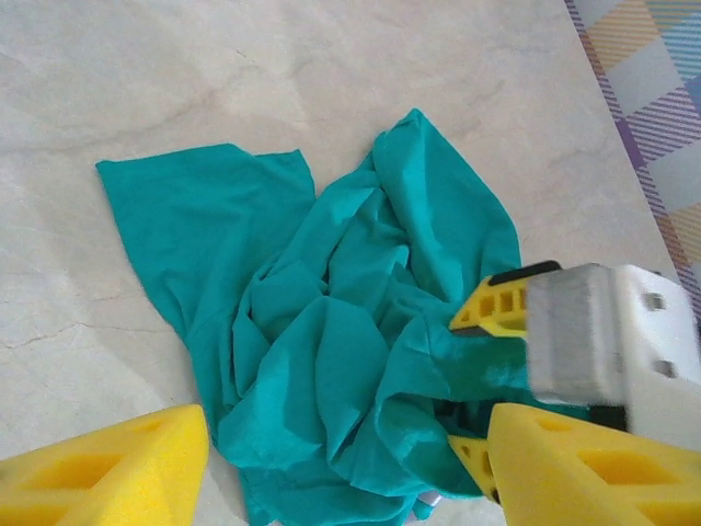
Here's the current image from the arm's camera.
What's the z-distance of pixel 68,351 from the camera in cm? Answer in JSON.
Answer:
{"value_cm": 25.2}
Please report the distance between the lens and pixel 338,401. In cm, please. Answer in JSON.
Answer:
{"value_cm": 24.2}
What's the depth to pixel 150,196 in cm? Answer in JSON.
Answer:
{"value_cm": 29.5}
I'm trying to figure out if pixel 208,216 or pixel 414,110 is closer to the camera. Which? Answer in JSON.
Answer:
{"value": "pixel 208,216"}
